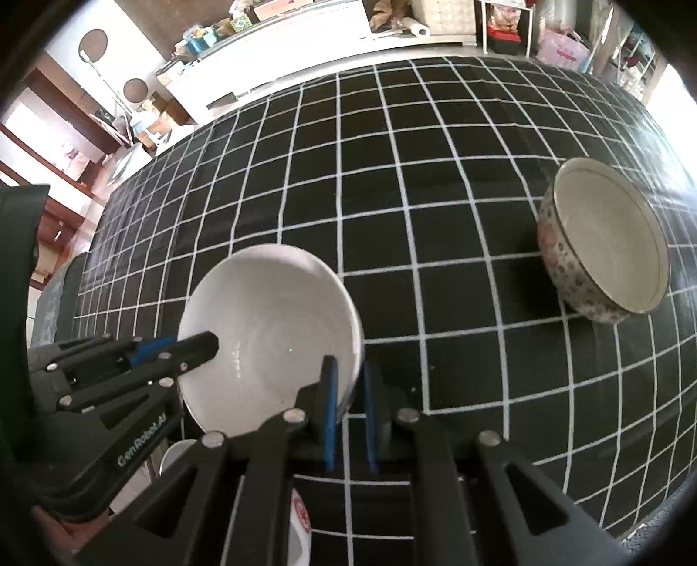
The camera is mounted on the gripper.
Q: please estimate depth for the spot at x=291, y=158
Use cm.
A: I'd say 23.2 cm.
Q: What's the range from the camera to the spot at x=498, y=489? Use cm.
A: Somewhere near 4.5 cm.
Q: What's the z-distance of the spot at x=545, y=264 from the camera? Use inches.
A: Close to 4.9 in.
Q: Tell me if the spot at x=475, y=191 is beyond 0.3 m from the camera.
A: No.
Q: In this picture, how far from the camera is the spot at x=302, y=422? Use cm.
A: I'd say 7.6 cm.
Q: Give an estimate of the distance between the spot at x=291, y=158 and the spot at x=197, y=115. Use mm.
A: My estimate is 1639 mm.
